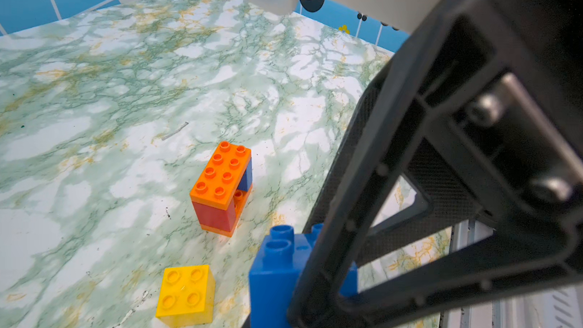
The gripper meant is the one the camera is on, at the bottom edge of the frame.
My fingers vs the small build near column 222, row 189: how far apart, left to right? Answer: left: 0.07 m
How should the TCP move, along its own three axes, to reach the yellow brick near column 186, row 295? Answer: left: 0.08 m, down: 0.06 m, forward: 0.06 m
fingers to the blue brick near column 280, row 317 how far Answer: approximately 0.03 m
